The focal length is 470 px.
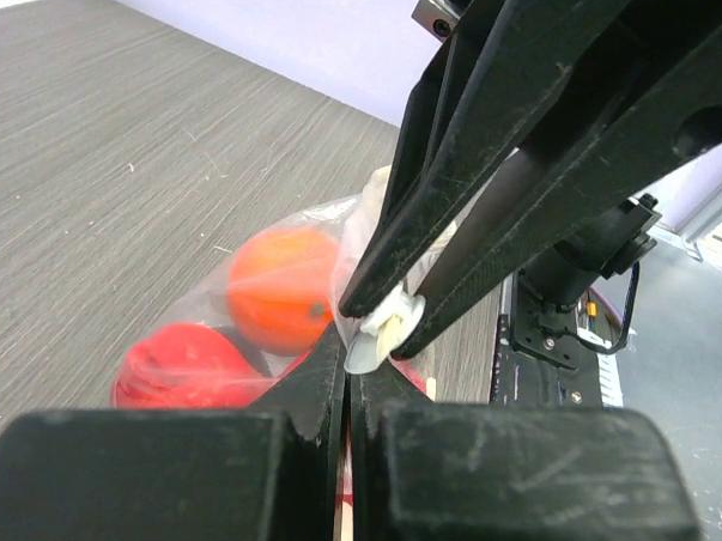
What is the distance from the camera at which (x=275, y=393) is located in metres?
0.09

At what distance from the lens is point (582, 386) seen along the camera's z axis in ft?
1.43

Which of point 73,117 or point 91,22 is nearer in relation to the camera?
point 73,117

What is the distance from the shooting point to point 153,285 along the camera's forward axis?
0.37 m

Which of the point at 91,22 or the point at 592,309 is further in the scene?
the point at 91,22

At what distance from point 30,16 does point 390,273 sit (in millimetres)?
738

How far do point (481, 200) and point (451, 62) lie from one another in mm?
37

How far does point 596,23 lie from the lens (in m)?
0.08

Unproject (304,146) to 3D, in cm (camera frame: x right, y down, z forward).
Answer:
(-7.0, -15.5, 58.8)

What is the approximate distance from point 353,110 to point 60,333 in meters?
0.51

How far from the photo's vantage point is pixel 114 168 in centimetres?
45.3

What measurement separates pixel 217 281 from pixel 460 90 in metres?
0.30

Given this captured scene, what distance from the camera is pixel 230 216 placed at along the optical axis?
455 millimetres

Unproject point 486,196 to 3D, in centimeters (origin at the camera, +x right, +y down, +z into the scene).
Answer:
(3.1, -1.8, 11.5)

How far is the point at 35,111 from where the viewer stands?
474 millimetres

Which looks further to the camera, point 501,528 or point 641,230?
point 641,230

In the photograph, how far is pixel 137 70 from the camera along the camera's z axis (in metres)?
0.59
